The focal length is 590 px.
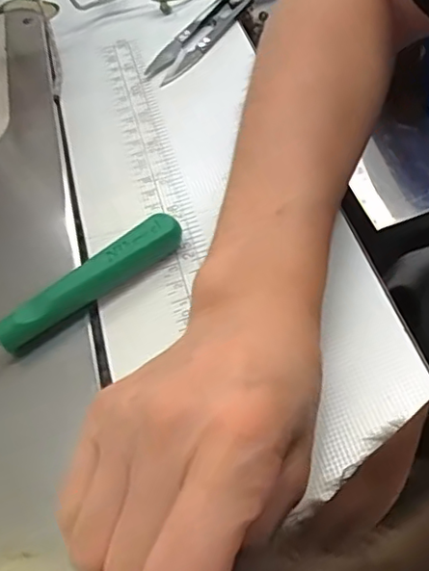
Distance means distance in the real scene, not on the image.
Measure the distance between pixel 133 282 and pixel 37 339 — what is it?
0.045 meters

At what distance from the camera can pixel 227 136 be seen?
0.317 metres

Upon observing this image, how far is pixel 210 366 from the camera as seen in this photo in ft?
0.599

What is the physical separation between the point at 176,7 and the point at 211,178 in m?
0.162

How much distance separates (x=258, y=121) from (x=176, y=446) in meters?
0.151

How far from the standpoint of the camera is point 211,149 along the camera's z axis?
1.031 ft

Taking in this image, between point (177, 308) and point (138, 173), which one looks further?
point (138, 173)

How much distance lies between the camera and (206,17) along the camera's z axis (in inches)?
14.88

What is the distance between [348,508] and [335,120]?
0.154 metres

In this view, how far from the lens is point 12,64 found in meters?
0.381

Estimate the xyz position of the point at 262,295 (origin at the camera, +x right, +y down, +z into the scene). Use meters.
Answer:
(0.018, 0.003, 0.214)

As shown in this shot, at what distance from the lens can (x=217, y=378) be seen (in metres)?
0.174

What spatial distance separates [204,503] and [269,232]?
109 mm

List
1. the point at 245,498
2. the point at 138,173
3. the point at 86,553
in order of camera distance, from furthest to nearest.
the point at 138,173 > the point at 86,553 > the point at 245,498

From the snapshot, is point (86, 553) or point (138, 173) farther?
point (138, 173)

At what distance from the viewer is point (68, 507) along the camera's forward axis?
0.598 ft

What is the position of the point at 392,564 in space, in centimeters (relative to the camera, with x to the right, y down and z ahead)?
(4.5, 7.0, 14.8)

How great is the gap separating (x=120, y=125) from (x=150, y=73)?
4.4 cm

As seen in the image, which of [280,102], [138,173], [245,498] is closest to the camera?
[245,498]

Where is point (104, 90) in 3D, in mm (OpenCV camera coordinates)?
(-63, -115, 357)

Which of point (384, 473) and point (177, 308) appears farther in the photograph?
point (177, 308)

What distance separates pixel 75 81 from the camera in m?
0.366

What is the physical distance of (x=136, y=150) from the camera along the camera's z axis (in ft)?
1.066
